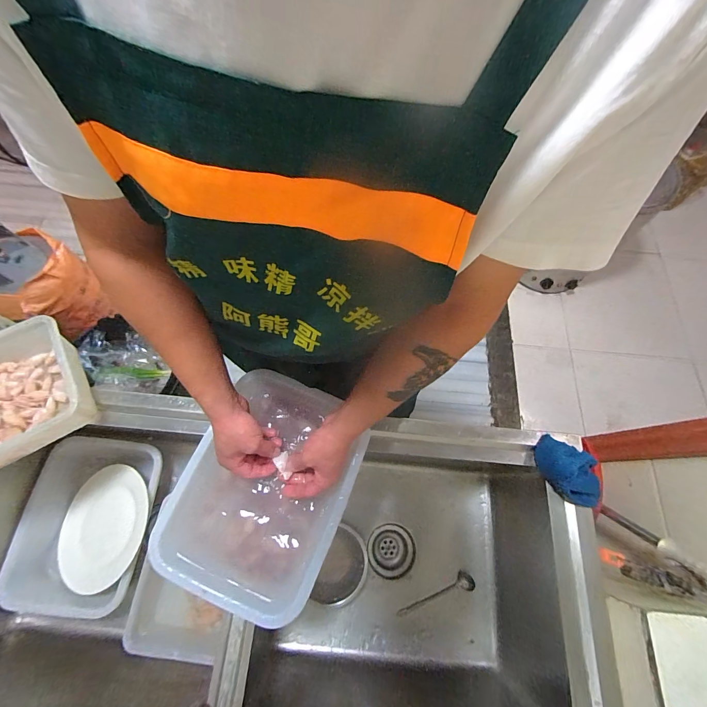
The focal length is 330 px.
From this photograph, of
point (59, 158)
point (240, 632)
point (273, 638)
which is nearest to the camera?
point (59, 158)

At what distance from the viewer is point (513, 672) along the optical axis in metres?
0.665

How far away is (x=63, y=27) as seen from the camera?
16.2 centimetres

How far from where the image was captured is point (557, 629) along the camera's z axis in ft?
1.837

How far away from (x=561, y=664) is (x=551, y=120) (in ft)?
2.526

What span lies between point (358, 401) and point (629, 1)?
410 millimetres

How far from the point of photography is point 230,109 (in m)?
0.185

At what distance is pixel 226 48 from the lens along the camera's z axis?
0.163 metres

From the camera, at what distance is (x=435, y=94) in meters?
0.175

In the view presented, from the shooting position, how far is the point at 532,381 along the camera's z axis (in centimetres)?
148.0

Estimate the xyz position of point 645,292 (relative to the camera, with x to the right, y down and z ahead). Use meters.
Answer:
(1.379, -0.289, 1.554)

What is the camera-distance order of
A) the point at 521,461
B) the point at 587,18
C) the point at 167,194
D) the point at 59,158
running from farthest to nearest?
the point at 521,461
the point at 59,158
the point at 167,194
the point at 587,18

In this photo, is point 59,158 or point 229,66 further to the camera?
point 59,158

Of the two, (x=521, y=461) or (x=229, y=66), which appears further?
(x=521, y=461)

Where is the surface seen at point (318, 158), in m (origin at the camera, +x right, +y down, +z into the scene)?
(-0.022, -0.122, 0.206)

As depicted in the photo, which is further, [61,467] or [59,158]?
[61,467]

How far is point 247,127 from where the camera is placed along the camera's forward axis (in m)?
0.192

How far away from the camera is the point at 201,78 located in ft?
0.570

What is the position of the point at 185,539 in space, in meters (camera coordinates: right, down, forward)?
(-0.256, 0.282, 0.499)

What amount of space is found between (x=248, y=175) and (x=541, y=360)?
160.1 centimetres

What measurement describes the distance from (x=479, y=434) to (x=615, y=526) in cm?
46.7

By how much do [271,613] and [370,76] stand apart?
1.939ft

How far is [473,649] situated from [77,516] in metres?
0.925
